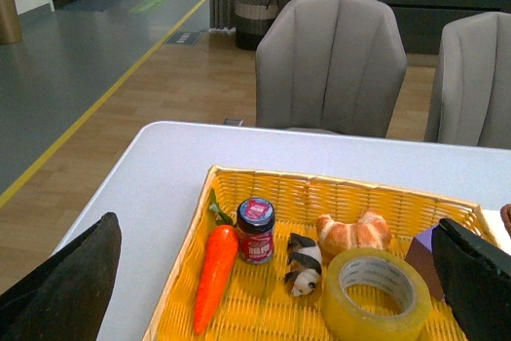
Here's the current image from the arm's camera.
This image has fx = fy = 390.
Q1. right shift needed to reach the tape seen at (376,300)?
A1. Yep.

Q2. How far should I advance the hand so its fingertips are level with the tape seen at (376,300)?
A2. 23.3cm.

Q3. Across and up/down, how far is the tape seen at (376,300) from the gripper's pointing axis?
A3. Right 16.0cm / down 32.3cm.

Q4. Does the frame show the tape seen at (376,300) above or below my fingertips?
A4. Below.

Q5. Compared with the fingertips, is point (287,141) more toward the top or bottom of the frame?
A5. Top.

